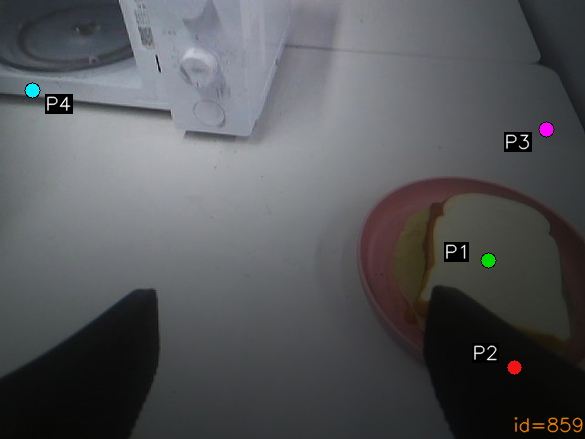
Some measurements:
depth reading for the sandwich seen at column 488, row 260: 366 mm
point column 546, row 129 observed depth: 568 mm
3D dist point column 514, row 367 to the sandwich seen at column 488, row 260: 310 mm
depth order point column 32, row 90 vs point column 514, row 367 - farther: point column 32, row 90
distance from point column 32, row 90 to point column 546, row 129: 641 mm
